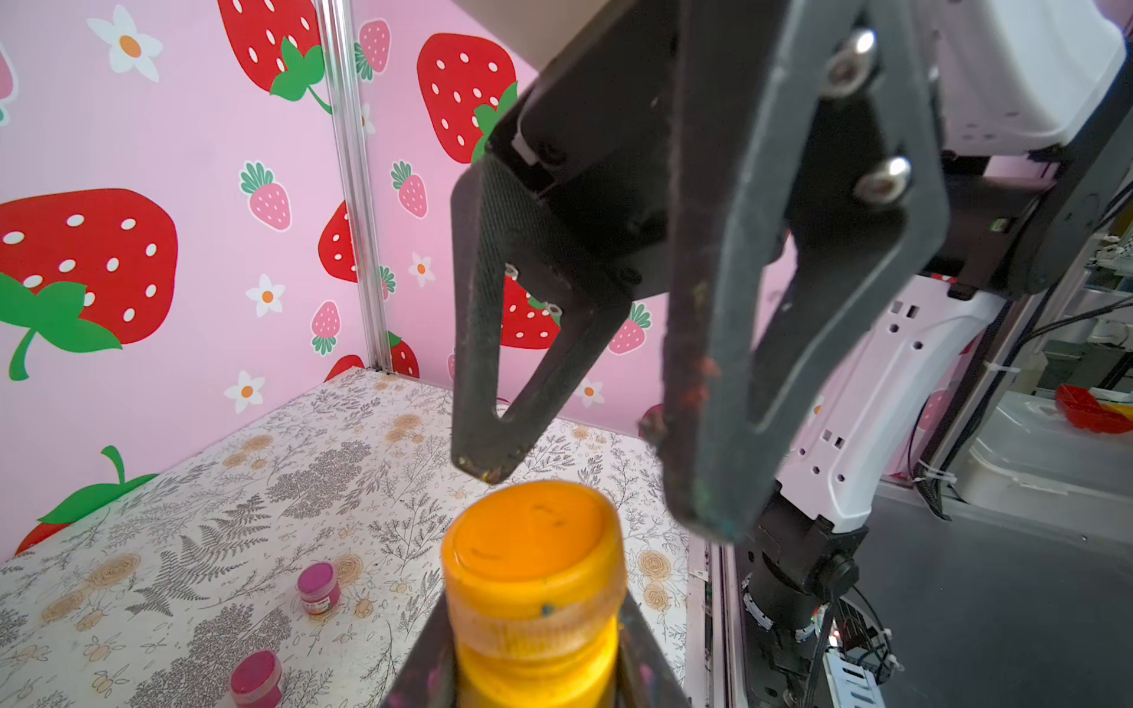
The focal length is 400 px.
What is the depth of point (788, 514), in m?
0.363
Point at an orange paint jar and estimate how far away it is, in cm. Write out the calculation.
Location: (533, 656)
Edge pixels: (447, 594), (624, 594)
Size in the image = 624 − 447 = 177 px
Real size ≈ 2.9 cm
Depth = focal length × real size ÷ size in the image = 400 × 2.9 ÷ 177 = 6.6 cm
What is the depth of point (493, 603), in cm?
6.0
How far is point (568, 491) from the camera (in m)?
0.079
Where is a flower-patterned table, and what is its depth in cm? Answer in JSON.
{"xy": [183, 520], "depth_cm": 48.0}
